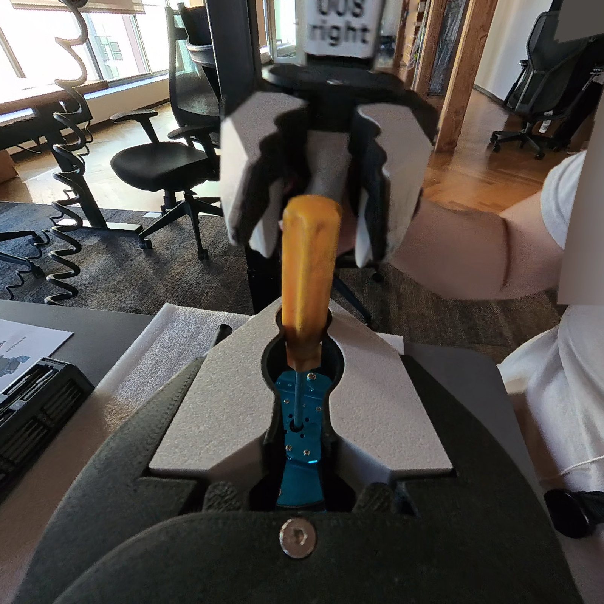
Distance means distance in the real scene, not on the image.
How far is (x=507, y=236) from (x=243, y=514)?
0.335m

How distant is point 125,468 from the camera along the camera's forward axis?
0.206 ft

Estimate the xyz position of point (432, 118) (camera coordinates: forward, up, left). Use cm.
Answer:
(13.5, 7.7, -5.6)

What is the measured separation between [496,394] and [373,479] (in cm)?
26.8

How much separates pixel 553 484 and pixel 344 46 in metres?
0.339

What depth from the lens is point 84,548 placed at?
1.97 inches

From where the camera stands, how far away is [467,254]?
0.283m

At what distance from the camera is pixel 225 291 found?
1.535 m

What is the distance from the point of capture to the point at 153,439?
0.227 feet

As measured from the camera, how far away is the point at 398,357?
93mm

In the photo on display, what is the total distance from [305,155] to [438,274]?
18.6 centimetres

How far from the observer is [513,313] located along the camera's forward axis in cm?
136.5

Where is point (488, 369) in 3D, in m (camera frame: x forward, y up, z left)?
(0.290, -0.068, -0.183)

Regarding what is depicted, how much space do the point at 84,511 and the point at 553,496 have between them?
0.998ft

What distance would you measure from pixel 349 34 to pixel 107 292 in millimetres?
1703

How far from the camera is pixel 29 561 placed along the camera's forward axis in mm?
184

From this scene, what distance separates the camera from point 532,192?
2.424 metres

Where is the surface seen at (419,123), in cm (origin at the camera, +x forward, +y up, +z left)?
(13.0, 7.2, -4.8)
